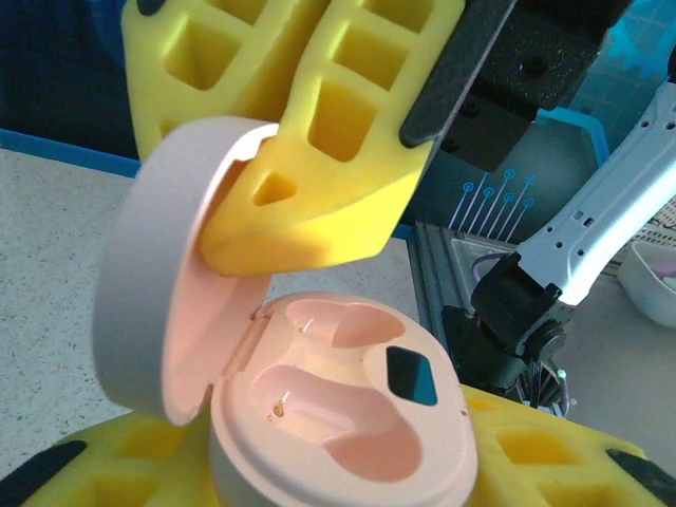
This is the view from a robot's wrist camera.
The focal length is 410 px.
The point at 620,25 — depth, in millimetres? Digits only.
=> 536
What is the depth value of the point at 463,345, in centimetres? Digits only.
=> 47.1
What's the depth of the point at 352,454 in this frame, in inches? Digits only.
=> 2.2
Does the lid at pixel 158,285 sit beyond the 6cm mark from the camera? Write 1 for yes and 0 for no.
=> 0
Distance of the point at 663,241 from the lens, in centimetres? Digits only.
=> 71.5
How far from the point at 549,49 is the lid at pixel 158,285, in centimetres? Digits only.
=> 10.0
